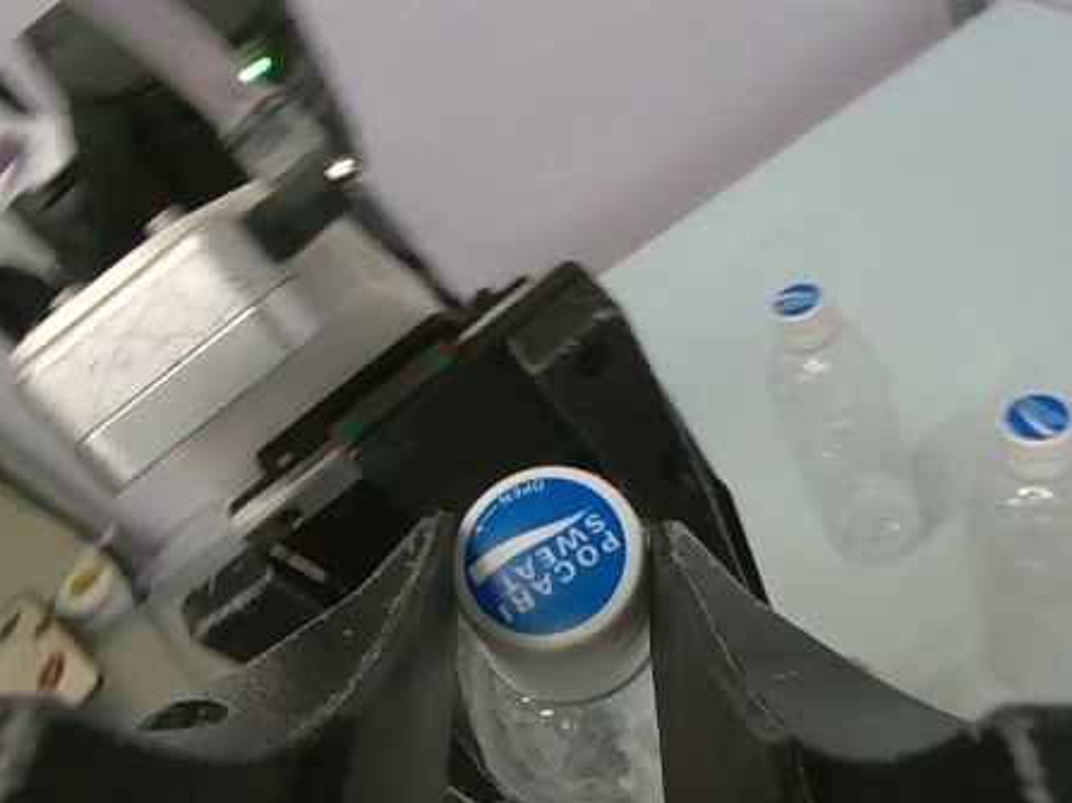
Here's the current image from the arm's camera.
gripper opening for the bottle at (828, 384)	6.0 cm
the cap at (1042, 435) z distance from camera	36.5 cm
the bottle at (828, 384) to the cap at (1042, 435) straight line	13.7 cm
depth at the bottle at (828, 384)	49.0 cm
